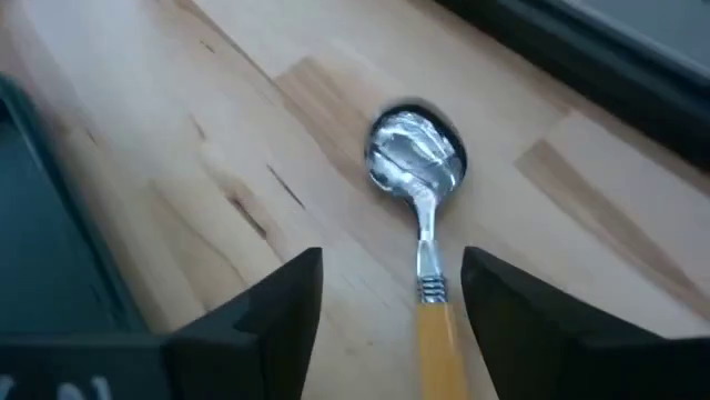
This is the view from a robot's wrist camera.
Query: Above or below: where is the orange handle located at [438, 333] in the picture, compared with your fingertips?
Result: below
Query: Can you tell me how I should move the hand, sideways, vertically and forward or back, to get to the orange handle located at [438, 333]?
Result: 1.9 cm to the right, then 3.5 cm down, then 1.1 cm forward
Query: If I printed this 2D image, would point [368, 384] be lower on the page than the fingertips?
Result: yes
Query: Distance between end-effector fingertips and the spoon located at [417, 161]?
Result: ~6.4 cm
